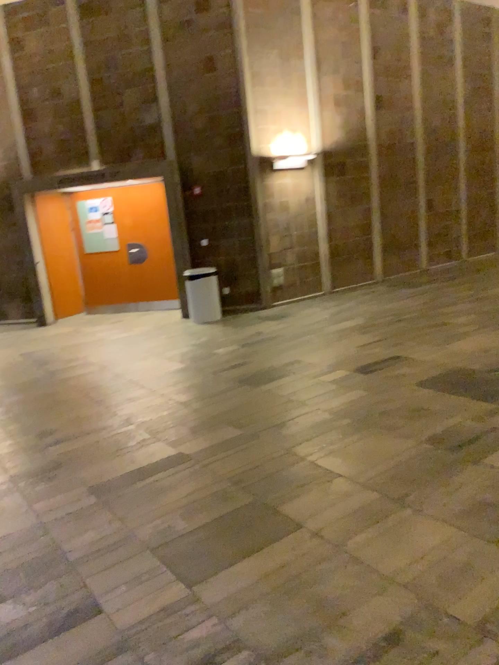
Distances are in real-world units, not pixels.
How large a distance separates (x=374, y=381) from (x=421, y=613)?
2.47 m

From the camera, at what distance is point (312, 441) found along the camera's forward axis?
3.36 meters

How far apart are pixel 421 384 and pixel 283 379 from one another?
1096 millimetres

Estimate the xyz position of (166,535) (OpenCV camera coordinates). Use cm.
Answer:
(-37, 95, 250)

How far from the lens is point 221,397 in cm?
432

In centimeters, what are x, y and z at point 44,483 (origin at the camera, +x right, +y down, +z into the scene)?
(-117, 91, 317)

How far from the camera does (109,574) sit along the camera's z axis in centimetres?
227

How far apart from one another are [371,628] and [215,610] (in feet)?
1.83

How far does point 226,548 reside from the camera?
7.77 feet

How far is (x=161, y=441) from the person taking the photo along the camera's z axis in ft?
11.8

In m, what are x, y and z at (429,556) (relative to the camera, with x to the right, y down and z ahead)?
(0.71, 0.91, 2.18)

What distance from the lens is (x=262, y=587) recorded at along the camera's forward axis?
2102 millimetres

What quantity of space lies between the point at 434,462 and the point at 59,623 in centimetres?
193

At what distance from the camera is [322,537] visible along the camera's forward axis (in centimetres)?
237

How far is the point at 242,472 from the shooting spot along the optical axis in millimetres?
3041

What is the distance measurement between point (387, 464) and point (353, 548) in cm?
77

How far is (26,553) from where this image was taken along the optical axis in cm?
250
